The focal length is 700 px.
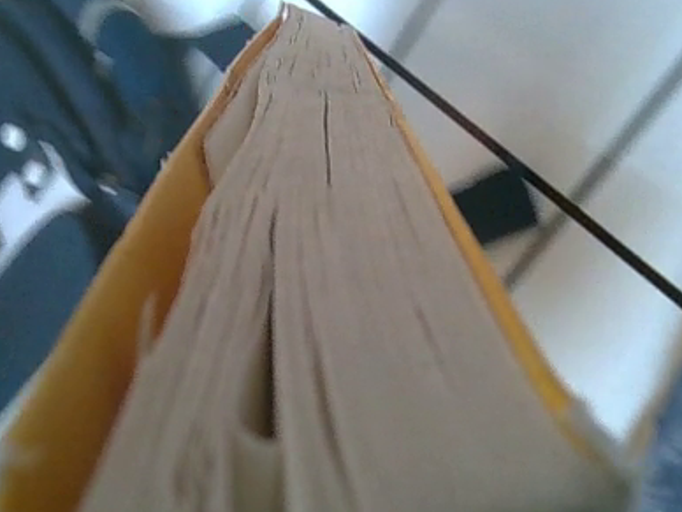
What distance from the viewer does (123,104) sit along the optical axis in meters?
0.350

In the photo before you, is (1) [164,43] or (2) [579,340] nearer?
(2) [579,340]

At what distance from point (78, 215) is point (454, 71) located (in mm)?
202

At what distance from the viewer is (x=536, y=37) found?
251 millimetres

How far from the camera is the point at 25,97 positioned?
0.406m

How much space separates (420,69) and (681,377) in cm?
15.4

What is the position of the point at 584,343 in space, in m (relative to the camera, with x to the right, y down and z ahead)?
(0.080, 0.029, 0.231)

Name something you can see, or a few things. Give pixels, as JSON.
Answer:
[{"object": "thick yellow paperback", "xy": [392, 442]}]

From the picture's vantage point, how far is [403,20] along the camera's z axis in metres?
0.290

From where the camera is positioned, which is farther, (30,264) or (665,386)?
(30,264)

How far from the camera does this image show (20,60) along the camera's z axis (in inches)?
16.17

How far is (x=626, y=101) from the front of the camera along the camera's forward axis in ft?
0.751

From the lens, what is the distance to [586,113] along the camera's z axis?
9.35 inches

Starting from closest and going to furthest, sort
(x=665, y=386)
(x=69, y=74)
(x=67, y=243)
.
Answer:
(x=665, y=386) → (x=67, y=243) → (x=69, y=74)

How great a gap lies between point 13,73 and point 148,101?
133 millimetres

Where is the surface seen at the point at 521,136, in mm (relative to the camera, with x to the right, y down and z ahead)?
(63, -42, 252)

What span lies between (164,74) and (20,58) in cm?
12.4

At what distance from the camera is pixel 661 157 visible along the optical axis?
22.1 centimetres
